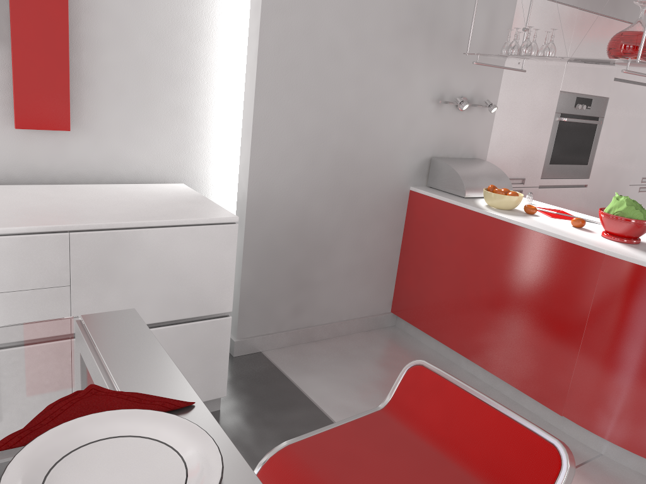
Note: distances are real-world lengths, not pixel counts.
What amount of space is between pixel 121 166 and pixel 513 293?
192 centimetres

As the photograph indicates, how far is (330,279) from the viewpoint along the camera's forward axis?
122 inches

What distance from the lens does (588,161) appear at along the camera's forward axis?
415 cm

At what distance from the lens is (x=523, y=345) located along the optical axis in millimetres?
2661

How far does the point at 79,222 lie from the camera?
6.07 feet

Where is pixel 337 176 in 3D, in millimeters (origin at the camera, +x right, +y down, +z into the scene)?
(74, -345, 2926)

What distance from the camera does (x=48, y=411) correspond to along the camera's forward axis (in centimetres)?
67

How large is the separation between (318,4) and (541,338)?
6.07 feet

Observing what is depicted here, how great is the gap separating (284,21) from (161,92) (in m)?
0.64

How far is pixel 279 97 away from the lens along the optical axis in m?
2.61

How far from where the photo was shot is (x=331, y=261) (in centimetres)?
308

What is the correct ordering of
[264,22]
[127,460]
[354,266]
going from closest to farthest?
[127,460]
[264,22]
[354,266]

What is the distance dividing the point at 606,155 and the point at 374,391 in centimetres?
282

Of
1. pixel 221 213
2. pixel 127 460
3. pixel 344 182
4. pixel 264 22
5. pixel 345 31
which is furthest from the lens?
pixel 344 182

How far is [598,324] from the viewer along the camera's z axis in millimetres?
2344

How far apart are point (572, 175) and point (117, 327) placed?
3899 millimetres

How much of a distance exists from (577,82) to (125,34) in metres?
2.95

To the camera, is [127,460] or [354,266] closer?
[127,460]

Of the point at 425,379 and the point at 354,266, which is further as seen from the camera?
the point at 354,266

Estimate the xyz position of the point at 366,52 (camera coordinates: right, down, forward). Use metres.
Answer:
(0.22, -0.95, 2.80)

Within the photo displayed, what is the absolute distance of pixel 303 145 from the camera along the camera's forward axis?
109 inches

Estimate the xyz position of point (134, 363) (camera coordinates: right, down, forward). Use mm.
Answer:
(-271, 176, 806)

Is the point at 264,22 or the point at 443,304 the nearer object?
the point at 264,22
